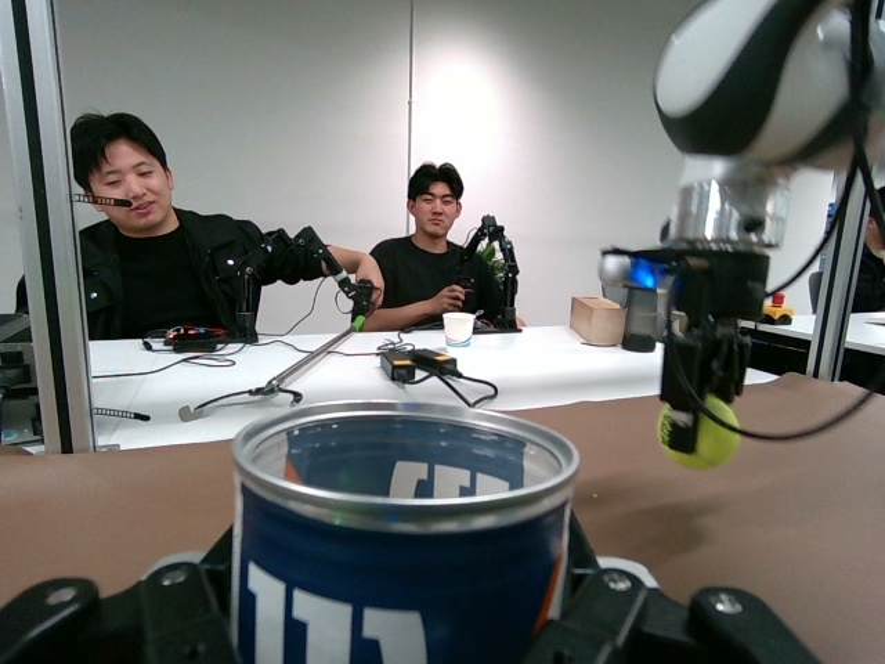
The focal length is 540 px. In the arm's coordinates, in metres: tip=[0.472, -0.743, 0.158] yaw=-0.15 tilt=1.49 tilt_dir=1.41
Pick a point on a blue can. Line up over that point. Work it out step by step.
Blue can: pixel (401, 529)
Going straight down, the gripper lands at: (413, 540)
Offset right in the image ≈ 0.001 m
Offset up in the image ≈ -0.066 m, ignoring height (the point only appears above the landing spot because of the viewpoint)
Image right, in the arm's axes = (cos(yaw), sin(yaw)) = (cos(-0.15), sin(-0.15)) = (0.989, -0.149)
Image up, in the arm's axes = (-sin(yaw), cos(yaw)) = (0.149, 0.989)
Move = offset right · image right + offset up · image up = 0.001 · (0.989, -0.149) + (-0.066) · (0.149, 0.989) = (-0.009, -0.065) m
Target = tip + move = (0.472, -0.743) + (-0.009, -0.065) = (0.463, -0.808) m
Distance to move = √((-0.009)² + (-0.065)²) = 0.066 m
Lined up before the move (within 0.02 m)? 0.066 ≥ 0.02, so no
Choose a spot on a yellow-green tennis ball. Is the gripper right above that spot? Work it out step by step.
Yellow-green tennis ball: pixel (716, 443)
Going straight down, the gripper lands at: (413, 540)
Offset right in the image ≈ 0.214 m
Offset up in the image ≈ 0.225 m
Image right, in the arm's axes = (cos(yaw), sin(yaw)) = (cos(-0.15), sin(-0.15)) = (0.989, -0.149)
Image up, in the arm's axes = (-sin(yaw), cos(yaw)) = (0.149, 0.989)
Move = offset right · image right + offset up · image up = 0.214 · (0.989, -0.149) + 0.225 · (0.149, 0.989) = (0.245, 0.191) m
Target = tip + move = (0.472, -0.743) + (0.245, 0.191) = (0.717, -0.552) m
Distance to move = √(0.245² + 0.191²) = 0.311 m
Lined up (within 0.02 m)? 0.311 ≥ 0.02, so no
